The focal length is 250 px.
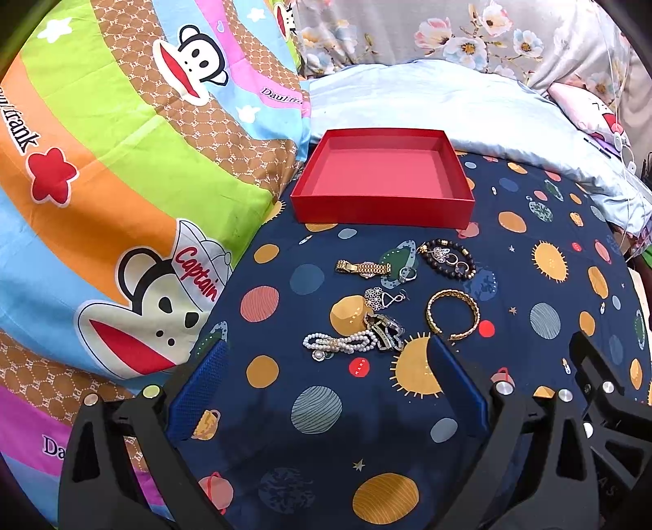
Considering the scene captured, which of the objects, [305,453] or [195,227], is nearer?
[305,453]

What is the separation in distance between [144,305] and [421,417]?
11.77 inches

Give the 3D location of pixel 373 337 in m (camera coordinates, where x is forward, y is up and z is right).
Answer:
(0.226, -0.068, 0.044)

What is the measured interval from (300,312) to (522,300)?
0.849ft

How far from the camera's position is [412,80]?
0.732m

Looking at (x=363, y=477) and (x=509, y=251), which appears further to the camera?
(x=509, y=251)

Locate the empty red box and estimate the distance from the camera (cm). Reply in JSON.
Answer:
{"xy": [383, 212], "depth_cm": 31.0}

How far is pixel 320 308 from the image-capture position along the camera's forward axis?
267 millimetres

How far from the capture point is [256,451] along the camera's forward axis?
0.178 meters

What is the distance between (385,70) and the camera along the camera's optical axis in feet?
2.702

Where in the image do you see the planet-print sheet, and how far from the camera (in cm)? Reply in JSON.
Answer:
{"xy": [310, 457], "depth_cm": 17.2}

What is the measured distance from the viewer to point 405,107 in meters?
0.524

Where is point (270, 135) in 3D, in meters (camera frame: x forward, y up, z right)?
(0.440, 0.257, -0.110)

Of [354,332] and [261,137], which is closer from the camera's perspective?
[354,332]

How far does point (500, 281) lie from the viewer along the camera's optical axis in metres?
0.246

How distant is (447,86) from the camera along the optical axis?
2.223ft

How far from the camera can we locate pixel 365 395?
0.203 meters

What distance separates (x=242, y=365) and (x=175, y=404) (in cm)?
19.0

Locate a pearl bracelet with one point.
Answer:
(338,343)

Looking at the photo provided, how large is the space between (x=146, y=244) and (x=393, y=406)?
293 millimetres
